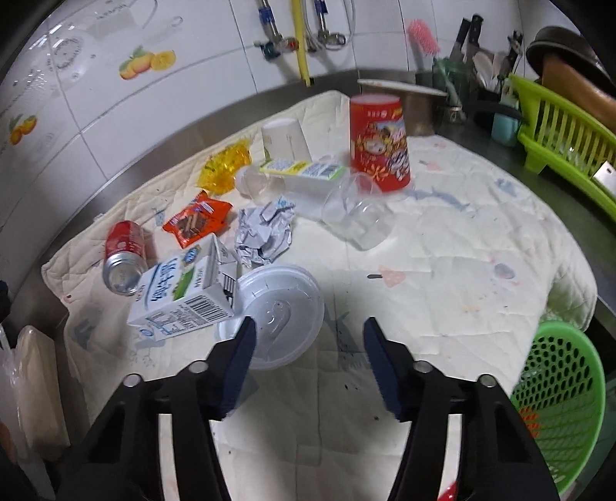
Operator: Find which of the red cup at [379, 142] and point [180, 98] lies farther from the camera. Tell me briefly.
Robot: I think point [180, 98].
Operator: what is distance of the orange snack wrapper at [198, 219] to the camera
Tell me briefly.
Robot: The orange snack wrapper at [198, 219] sits about 11.0 in away.
